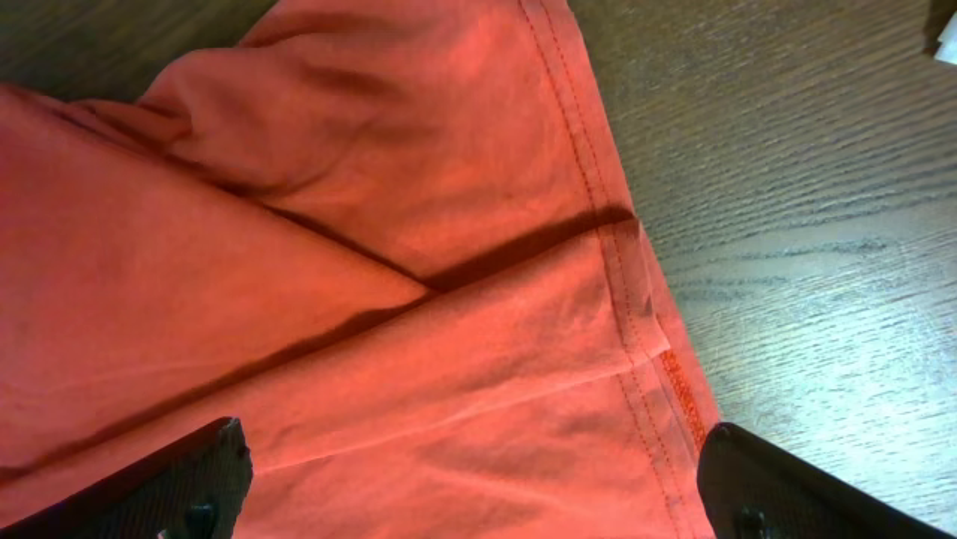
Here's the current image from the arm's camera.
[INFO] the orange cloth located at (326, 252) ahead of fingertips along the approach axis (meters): 0.117
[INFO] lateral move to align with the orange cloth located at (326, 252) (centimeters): 6.3 left
